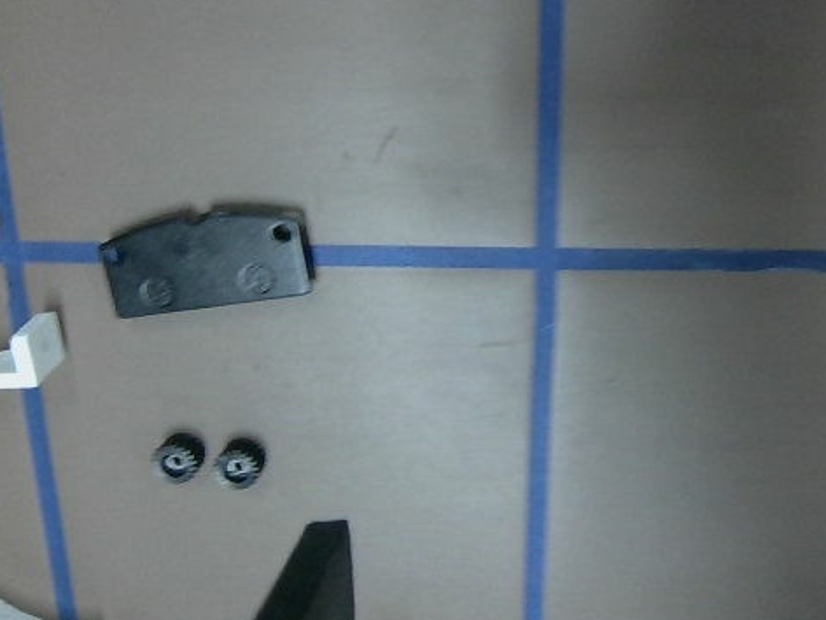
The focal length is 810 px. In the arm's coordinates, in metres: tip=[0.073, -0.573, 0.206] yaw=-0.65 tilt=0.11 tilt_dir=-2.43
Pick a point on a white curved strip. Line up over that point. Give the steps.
White curved strip: at (34, 354)
Going straight down, the gripper lands at: (572, 272)
Offset right in the picture ≈ -0.237 m
Offset up in the picture ≈ -0.029 m
Picture right, in the arm's axes = (cos(yaw), sin(yaw)) = (cos(-0.65), sin(-0.65)) = (0.796, -0.605)
Picture up, in the arm's axes = (-sin(yaw), cos(yaw)) = (0.605, 0.796)
Move = offset right * picture right + offset up * picture up = -0.237 * (0.796, -0.605) + (-0.029) * (0.605, 0.796) = (-0.206, 0.120) m
Target = tip + move = (0.073, -0.573) + (-0.206, 0.120) = (-0.133, -0.453) m
Distance to move = sqrt((-0.206)^2 + 0.120^2) = 0.238 m
Lined up already (within 0.02 m)? 0.238 >= 0.02, so no
